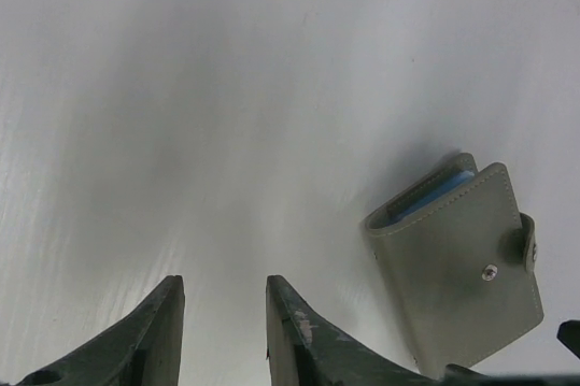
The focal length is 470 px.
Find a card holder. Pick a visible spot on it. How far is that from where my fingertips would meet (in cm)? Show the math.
Where the fingertips would meet: pixel (224, 286), depth ≈ 14.9 cm
Card holder: pixel (455, 253), depth ≈ 22.5 cm
Ahead = object depth - fingertip depth = 22.5 - 14.9 = 7.6 cm
Right of the fingertips ≈ 11.2 cm
Down from the fingertips ≈ -0.6 cm
Total distance = sqrt(ahead^2 + right^2 + down^2) = sqrt(7.6^2 + 11.2^2 + (-0.6)^2) = 13.5 cm
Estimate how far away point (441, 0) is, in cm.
22.9
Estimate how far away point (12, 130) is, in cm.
16.7
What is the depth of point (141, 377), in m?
0.080
